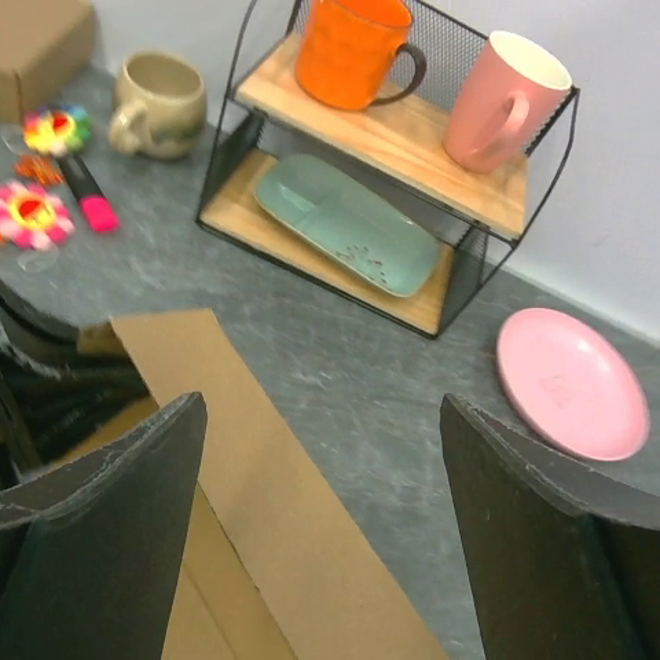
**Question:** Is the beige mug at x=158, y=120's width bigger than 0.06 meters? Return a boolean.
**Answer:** true

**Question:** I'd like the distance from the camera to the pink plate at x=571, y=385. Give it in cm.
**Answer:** 63.6 centimeters

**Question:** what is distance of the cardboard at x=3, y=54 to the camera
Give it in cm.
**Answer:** 54.1 centimeters

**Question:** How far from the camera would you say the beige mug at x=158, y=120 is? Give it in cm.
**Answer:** 55.9 centimeters

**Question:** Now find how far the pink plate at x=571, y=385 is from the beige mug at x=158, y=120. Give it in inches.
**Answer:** 21.7 inches

